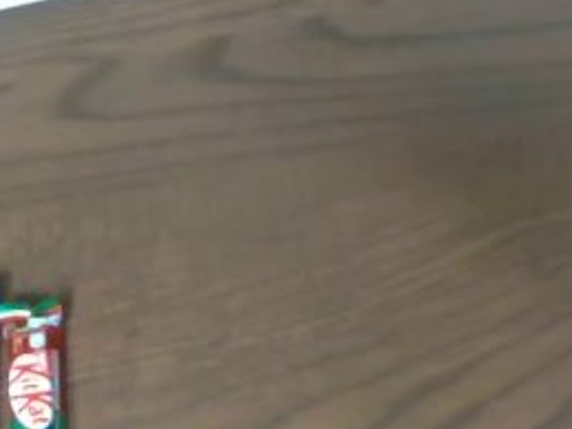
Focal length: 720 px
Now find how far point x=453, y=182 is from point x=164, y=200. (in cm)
The direct distance between point x=164, y=200 and point x=453, y=182 works out to 16.9cm.
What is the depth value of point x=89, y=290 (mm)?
Point x=89, y=290 has a depth from the camera of 406mm.
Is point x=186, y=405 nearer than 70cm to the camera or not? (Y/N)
Y
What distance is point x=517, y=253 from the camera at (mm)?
The estimated depth of point x=517, y=253 from the camera is 408mm.
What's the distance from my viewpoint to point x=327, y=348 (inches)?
From where the picture was taken, point x=327, y=348 is about 15.3in away.
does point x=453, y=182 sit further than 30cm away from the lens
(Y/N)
Y
